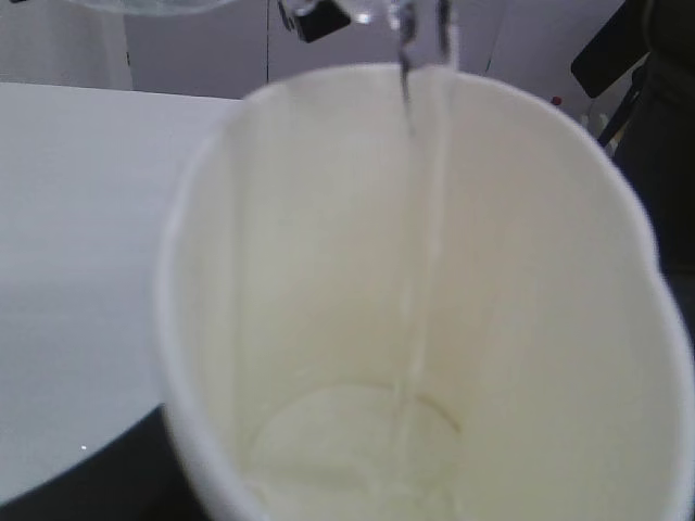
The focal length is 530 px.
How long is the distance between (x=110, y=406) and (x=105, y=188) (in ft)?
0.551

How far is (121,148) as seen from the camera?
38.6cm

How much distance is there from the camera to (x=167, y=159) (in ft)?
1.256

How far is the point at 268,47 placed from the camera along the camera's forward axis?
5.004ft

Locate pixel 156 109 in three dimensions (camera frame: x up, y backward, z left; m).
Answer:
(0.109, -0.439, 0.156)

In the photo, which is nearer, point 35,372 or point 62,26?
point 35,372

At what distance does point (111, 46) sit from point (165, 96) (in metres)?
1.142

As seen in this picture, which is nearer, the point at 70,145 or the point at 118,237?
the point at 118,237

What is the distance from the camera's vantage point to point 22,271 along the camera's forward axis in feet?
0.922

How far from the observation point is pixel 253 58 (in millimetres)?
1540

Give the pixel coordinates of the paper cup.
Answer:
(327,327)

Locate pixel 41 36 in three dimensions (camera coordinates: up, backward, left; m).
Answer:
(0.427, -1.113, 0.632)

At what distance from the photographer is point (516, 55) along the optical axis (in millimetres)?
1865

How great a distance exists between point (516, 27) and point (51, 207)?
1789mm

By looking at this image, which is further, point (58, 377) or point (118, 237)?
point (118, 237)

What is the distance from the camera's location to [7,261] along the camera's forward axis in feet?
0.938

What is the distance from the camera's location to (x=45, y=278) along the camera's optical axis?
280mm

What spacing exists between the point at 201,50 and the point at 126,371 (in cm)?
143.6
